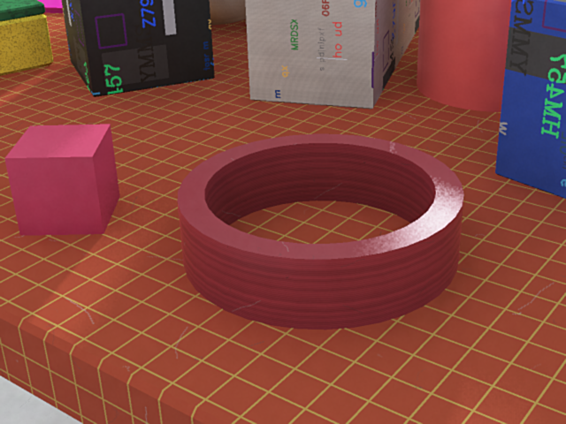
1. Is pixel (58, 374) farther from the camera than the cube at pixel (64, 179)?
no
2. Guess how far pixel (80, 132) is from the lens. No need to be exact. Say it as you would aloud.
twelve inches
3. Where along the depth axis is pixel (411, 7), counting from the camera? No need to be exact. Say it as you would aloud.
twenty inches
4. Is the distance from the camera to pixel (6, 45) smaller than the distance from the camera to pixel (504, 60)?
no
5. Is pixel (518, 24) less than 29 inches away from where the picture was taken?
yes
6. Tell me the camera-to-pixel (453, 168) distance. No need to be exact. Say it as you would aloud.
fourteen inches
